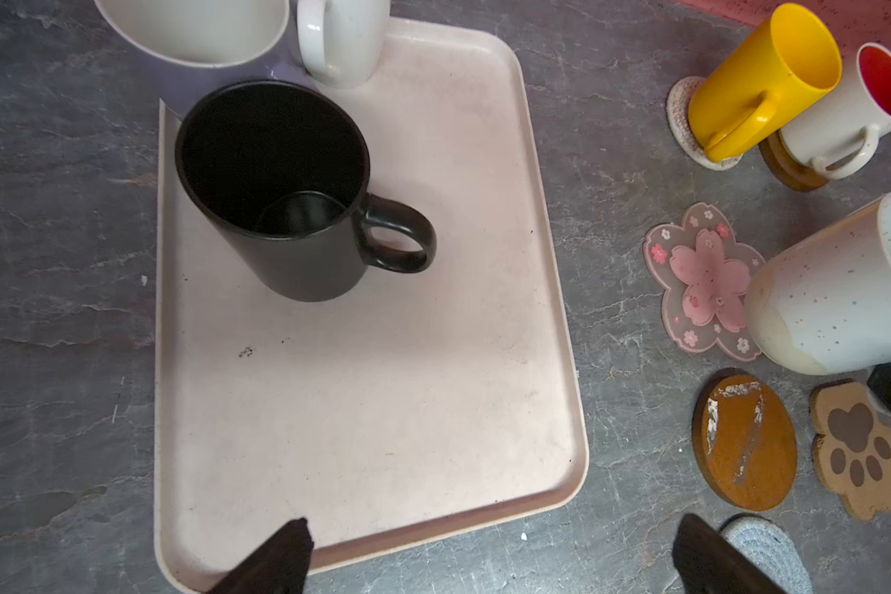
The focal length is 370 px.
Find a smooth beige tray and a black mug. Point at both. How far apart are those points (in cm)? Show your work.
Smooth beige tray: at (369, 399), depth ~ 25.5 cm
Black mug: at (272, 188), depth ~ 24.6 cm
Offset across the image ~ 14.6 cm
Depth offset = 25.5 - 24.6 = 0.9 cm
Straight-line distance = sqrt(offset across the image**2 + depth offset**2) = sqrt(14.6**2 + 0.9**2) = 14.6 cm
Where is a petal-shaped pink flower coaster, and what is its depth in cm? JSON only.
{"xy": [705, 278], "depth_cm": 36.7}
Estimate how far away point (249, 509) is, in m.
0.224
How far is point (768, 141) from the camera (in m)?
0.425
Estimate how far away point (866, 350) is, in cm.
22.4
